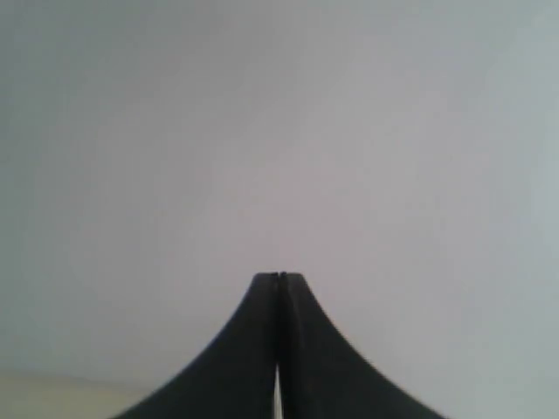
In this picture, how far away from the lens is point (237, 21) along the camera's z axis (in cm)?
53.9

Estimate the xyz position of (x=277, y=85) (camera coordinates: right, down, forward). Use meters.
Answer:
(-0.001, -0.138, 0.565)

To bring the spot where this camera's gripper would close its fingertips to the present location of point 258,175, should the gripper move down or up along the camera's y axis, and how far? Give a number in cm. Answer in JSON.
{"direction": "up", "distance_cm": 5.3}

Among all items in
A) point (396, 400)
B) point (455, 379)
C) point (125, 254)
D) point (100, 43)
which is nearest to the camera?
point (396, 400)

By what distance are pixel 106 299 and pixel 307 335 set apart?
1.991 feet

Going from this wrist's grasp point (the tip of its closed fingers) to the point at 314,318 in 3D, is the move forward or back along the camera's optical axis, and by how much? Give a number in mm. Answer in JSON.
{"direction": "back", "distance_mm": 29}

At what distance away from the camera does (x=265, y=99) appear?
57.0 cm

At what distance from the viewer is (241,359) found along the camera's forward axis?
7.5cm

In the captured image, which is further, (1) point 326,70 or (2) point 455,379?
(2) point 455,379

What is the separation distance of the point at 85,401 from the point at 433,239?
1.797 ft

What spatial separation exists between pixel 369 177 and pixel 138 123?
324mm

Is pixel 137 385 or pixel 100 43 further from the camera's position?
pixel 137 385

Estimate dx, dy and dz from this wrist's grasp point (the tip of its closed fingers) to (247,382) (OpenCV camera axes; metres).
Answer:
(-0.006, -0.002, -0.052)

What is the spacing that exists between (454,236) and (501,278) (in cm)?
10.8

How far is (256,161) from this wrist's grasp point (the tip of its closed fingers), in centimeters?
48.0

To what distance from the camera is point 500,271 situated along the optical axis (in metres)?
0.666

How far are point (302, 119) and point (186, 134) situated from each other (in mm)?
157

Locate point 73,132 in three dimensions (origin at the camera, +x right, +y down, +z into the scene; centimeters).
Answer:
(-26.1, -7.4, 55.3)

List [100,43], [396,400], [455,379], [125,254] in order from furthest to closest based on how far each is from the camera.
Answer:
[455,379], [125,254], [100,43], [396,400]

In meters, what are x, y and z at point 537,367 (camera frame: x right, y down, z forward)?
(0.431, 0.294, 0.720)

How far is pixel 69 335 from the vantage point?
0.627 metres

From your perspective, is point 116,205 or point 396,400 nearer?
point 396,400

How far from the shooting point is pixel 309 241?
0.632 metres

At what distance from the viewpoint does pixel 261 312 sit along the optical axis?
92 millimetres

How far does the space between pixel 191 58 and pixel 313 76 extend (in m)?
0.157

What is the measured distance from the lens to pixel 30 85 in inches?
20.93

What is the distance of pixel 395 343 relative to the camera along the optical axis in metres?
0.674
